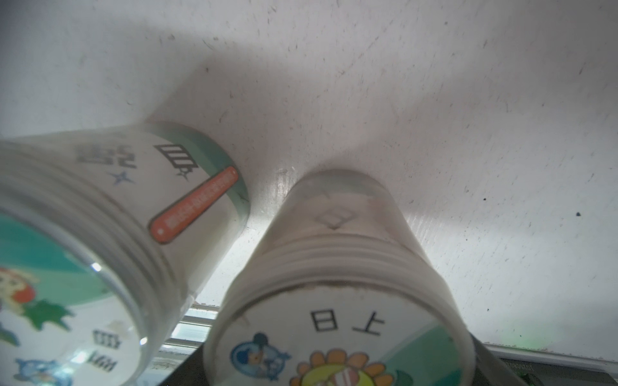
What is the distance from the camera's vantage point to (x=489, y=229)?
0.477 feet

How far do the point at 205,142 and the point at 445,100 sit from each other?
131 millimetres

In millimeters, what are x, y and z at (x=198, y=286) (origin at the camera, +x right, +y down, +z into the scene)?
(-58, 36, 97)

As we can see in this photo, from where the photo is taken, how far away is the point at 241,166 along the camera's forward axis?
129 mm

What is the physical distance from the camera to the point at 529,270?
0.158 m

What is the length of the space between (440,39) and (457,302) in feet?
0.556

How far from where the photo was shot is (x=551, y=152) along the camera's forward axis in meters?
0.125

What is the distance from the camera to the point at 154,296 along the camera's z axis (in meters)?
0.070

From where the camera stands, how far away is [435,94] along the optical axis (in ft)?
0.374

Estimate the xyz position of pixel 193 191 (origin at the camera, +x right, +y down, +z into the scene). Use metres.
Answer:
(-0.060, -0.004, 0.097)

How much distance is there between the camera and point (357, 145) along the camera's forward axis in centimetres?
12.4

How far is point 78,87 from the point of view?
0.113 meters

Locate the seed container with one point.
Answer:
[334,274]

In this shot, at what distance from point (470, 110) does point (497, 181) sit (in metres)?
0.046

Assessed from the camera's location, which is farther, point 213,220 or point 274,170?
point 274,170

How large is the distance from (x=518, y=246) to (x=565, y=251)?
0.114ft

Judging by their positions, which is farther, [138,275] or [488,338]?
[488,338]

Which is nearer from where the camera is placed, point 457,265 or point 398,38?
point 398,38
